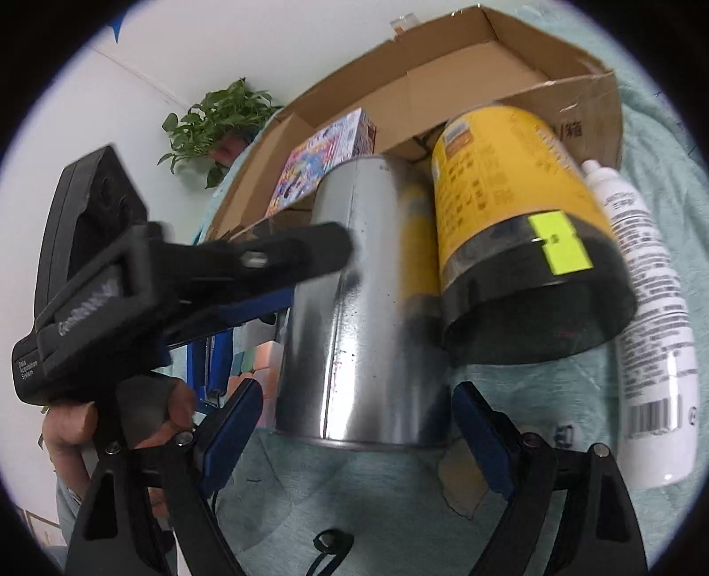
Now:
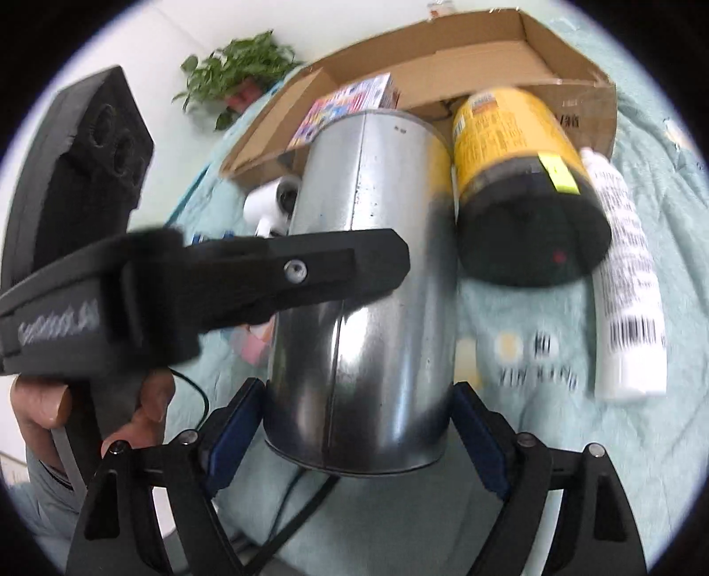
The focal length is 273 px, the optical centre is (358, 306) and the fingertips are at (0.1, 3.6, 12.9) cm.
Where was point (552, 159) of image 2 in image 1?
[550, 221]
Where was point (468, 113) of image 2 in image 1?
[441, 154]
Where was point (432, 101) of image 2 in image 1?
[404, 140]
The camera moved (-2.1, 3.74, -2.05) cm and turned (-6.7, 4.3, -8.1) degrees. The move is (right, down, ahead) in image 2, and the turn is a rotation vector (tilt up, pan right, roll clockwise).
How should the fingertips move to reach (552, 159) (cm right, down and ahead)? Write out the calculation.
Same point in image 1: (550, 221)
Lens distortion: too large to triangulate
Estimated depth ≈ 7.7 cm
Right of the camera ≈ 7.8 cm
Down from the camera ≈ -5.9 cm
From the fingertips = (right, down, depth) - fingertips = (7.8, -5.9, 7.7) - (0.1, 3.6, 12.9) = (7.7, -9.5, -5.2) cm
Between the fingers? no
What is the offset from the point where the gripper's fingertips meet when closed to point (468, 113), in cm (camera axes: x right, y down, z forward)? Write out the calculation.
Same point in image 1: (441, 154)
Lens distortion: too large to triangulate
Estimated depth ≈ 11.6 cm
Right of the camera ≈ 6.2 cm
Down from the camera ≈ -10.9 cm
From the fingertips = (right, down, depth) - fingertips = (6.2, -10.9, 11.6) - (0.1, 3.6, 12.9) = (6.1, -14.5, -1.3) cm
Between the fingers? no
